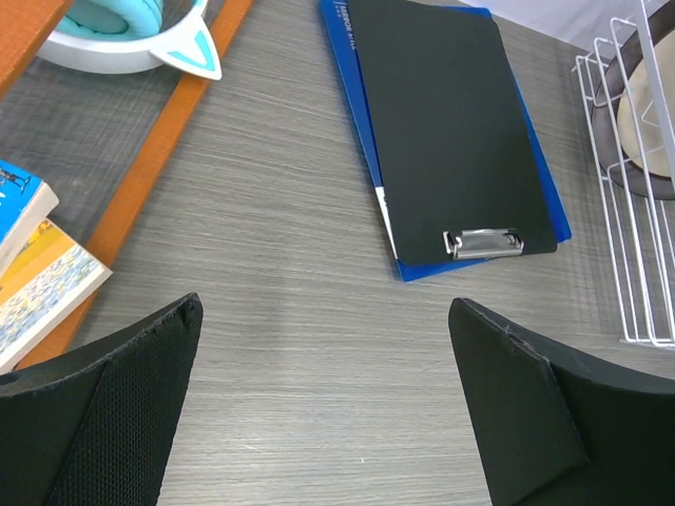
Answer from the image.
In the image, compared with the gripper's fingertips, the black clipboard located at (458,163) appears higher.
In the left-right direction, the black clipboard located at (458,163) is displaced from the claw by 13.3 cm right.
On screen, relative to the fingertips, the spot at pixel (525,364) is lower.
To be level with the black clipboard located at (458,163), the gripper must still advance 27.3 cm.
